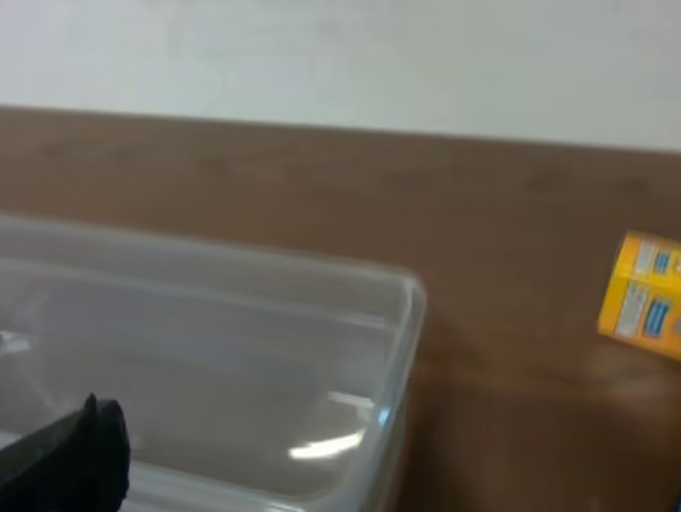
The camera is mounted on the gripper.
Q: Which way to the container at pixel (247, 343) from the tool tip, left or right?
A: left
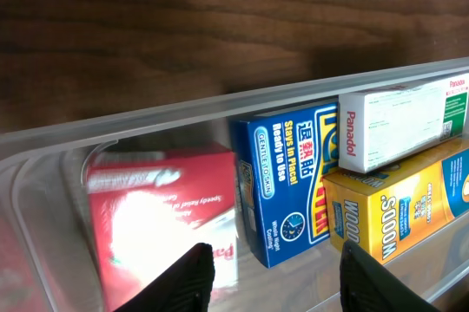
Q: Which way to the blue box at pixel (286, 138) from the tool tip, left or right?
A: right
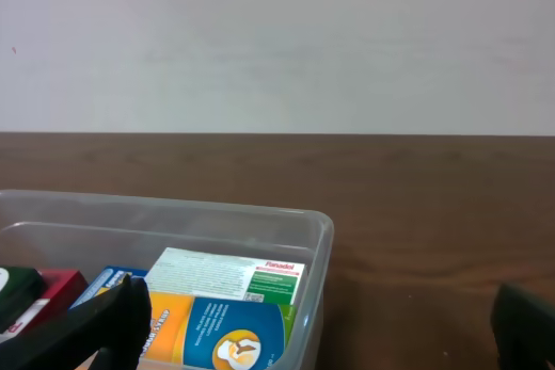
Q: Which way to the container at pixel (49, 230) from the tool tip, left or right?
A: left
